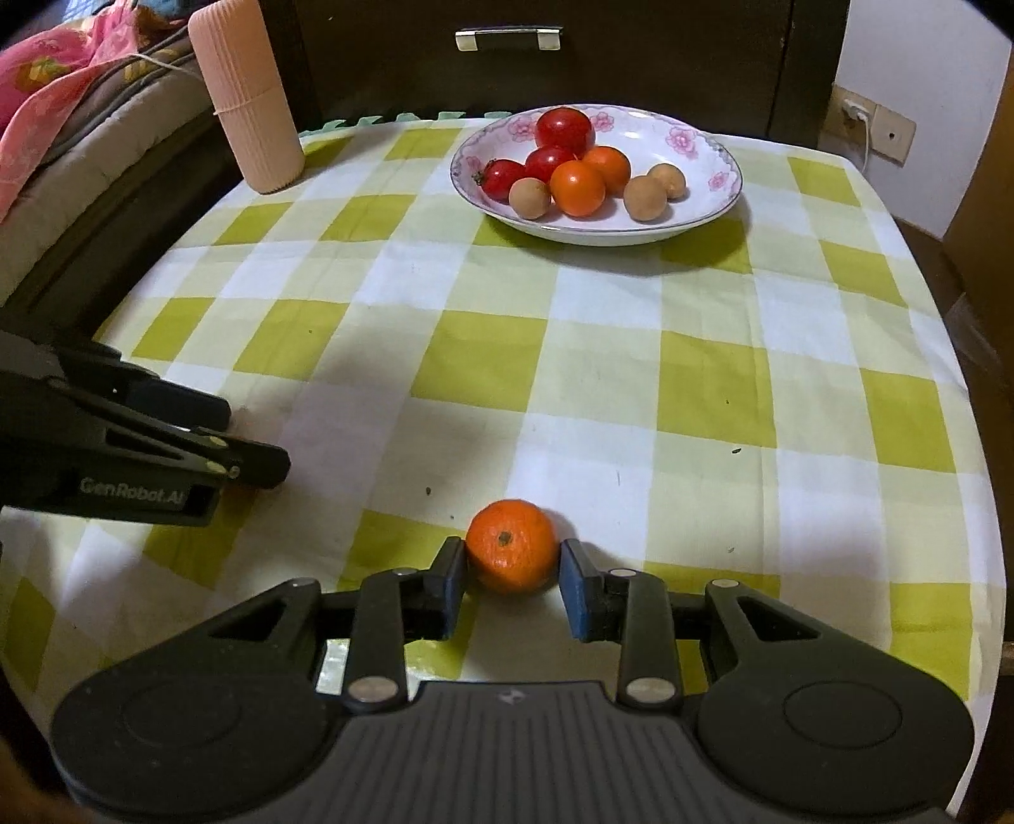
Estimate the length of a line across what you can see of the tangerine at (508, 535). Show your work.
True size ≈ 2.9 cm
Endpoints: (500, 501), (523, 592)
Size in pixels = sqrt((523 - 500)^2 + (592 - 501)^2) = 94 px
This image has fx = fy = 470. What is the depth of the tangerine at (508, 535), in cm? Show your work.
Depth = focal length * true size / size in pixels = 470 * 2.9 / 94 = 14.5 cm
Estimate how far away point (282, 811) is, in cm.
3.3
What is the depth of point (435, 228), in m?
0.279
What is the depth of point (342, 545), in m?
0.180
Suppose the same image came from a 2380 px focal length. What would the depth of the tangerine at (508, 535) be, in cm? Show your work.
Depth = focal length * true size / size in pixels = 2380 * 2.9 / 94 = 73.4 cm
